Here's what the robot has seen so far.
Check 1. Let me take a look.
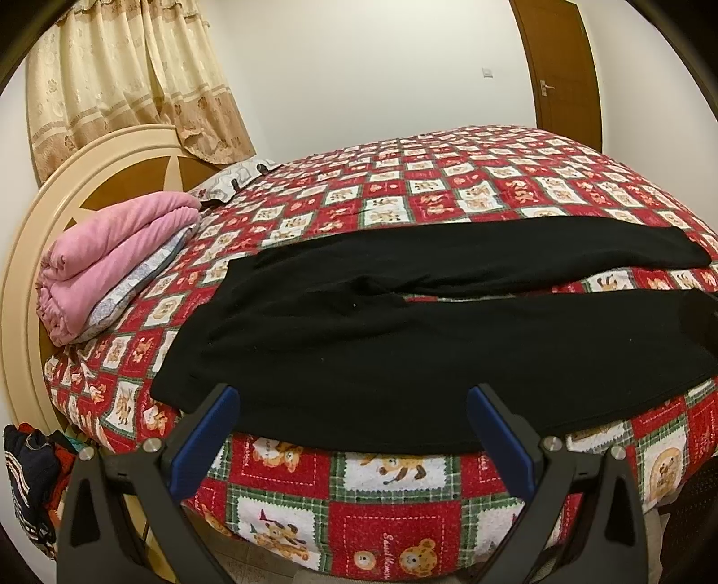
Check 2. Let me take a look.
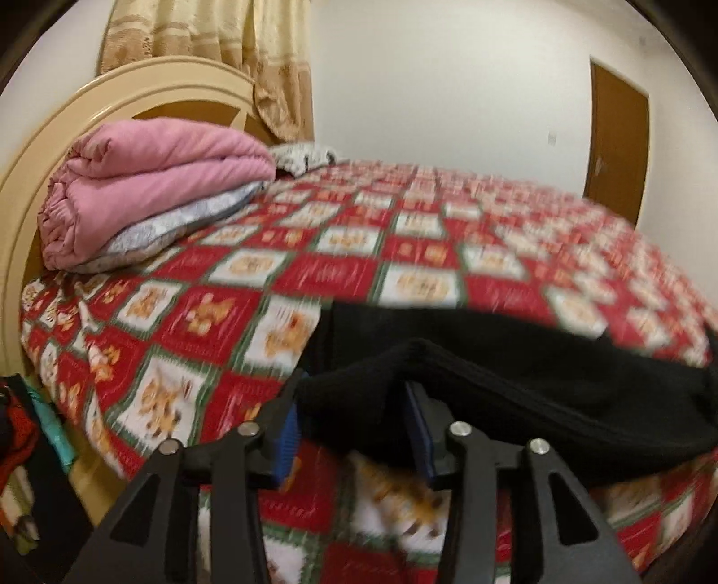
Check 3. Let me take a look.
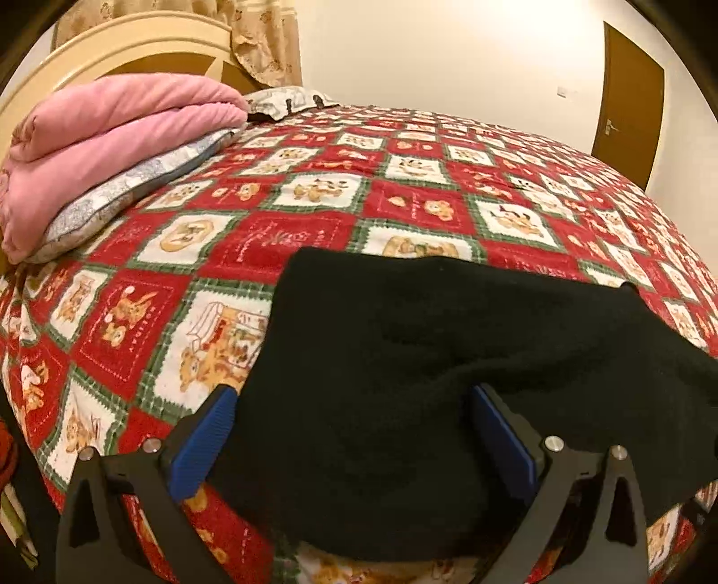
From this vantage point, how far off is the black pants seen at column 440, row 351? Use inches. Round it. Roughly 4 inches from the viewpoint.
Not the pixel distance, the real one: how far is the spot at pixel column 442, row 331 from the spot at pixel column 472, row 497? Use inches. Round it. Somewhere around 3 inches.
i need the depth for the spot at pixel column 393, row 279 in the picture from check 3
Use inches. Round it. 5 inches, roughly.
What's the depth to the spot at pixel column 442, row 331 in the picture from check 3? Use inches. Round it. 4 inches, roughly.
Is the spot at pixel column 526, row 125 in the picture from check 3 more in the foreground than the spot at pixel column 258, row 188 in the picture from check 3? no
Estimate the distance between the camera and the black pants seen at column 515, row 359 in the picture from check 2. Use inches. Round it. The black pants seen at column 515, row 359 in the picture from check 2 sits about 7 inches away.
